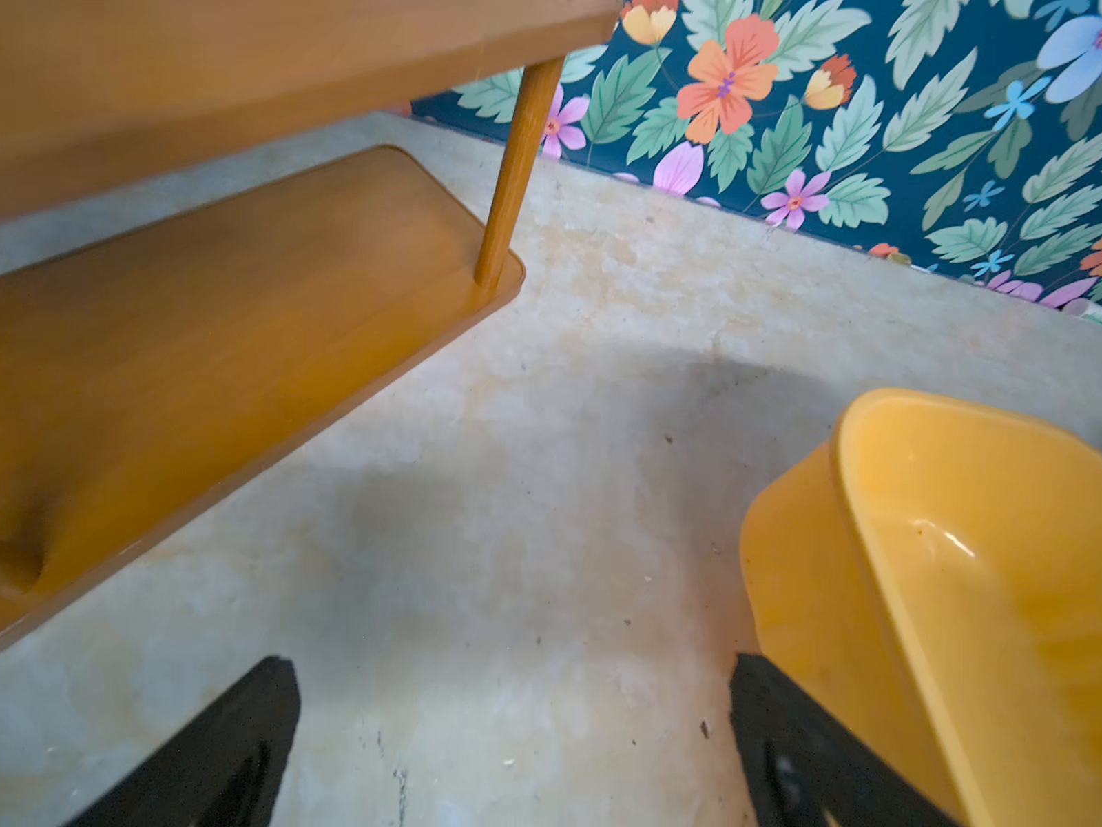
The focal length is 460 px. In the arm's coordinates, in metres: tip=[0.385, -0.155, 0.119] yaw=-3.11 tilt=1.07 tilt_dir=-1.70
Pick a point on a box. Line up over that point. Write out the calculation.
Box: pixel (1029, 608)
Going straight down, the gripper lands at: (457, 703)
Offset right in the picture ≈ 0.286 m
Offset up in the picture ≈ 0.039 m
Picture right, in the arm's axes = (cos(yaw), sin(yaw)) = (cos(-3.11), sin(-3.11)) = (-1.000, -0.032)
Picture up, in the arm's axes = (-sin(yaw), cos(yaw)) = (0.032, -1.000)
Move = offset right * picture right + offset up * picture up = 0.286 * (-1.000, -0.032) + 0.039 * (0.032, -1.000) = (-0.285, -0.048) m
New position = tip + move = (0.385, -0.155) + (-0.285, -0.048) = (0.100, -0.203) m
Distance to move = sqrt((-0.285)^2 + (-0.048)^2) = 0.289 m
Lined up before the move (within 0.02 m)? 0.289 >= 0.02, so no
